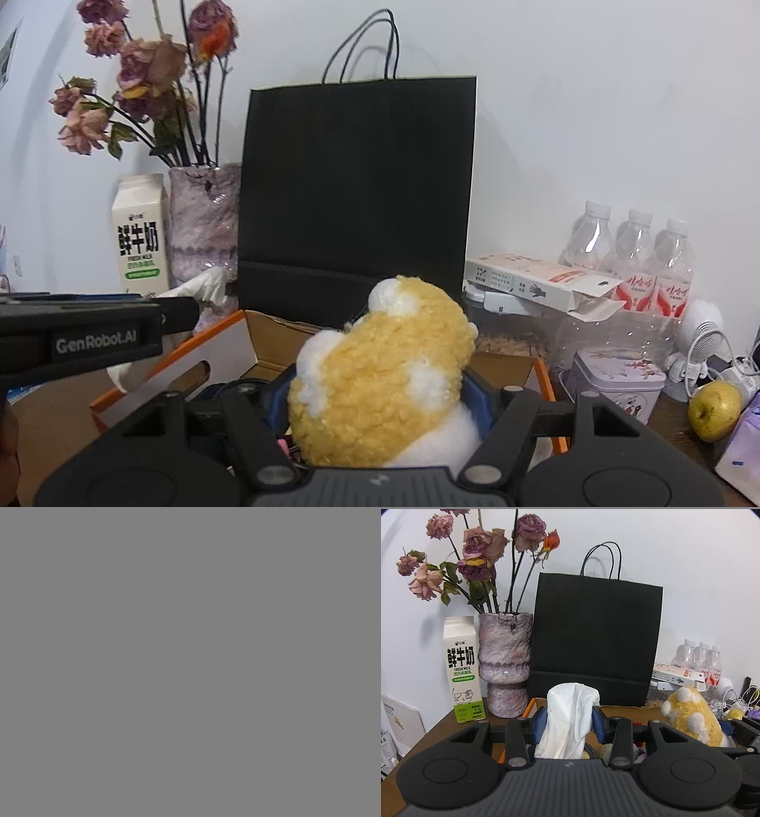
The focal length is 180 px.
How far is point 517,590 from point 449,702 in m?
0.458

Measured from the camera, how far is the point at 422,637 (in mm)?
460

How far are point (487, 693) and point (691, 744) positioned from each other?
44.1 centimetres

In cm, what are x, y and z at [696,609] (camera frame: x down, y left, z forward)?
(-16.9, -37.7, 40.5)

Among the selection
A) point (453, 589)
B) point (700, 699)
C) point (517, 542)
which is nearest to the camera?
point (700, 699)

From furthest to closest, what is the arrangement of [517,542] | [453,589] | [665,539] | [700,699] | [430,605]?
[430,605] > [665,539] > [453,589] > [517,542] > [700,699]

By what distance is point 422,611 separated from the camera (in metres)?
0.435

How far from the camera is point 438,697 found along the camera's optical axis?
520mm

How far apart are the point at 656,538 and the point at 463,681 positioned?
0.614m

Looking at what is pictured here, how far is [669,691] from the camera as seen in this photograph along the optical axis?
0.359m

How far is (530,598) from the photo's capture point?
424mm

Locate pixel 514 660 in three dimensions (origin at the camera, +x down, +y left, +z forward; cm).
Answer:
(-1.4, 11.2, 34.8)

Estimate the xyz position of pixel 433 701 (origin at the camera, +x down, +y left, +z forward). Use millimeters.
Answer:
(131, 528, 526)

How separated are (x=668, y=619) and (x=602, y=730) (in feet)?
1.444

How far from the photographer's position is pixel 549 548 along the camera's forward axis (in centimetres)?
19.5

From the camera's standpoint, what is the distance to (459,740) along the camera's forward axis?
2.90 inches

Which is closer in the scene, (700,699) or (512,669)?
(700,699)

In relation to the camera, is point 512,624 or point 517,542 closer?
point 517,542

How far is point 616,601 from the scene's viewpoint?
0.313 metres

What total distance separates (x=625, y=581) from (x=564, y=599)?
12.5cm

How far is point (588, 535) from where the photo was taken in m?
0.370

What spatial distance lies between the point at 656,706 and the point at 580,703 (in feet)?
0.931

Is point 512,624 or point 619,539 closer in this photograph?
point 512,624
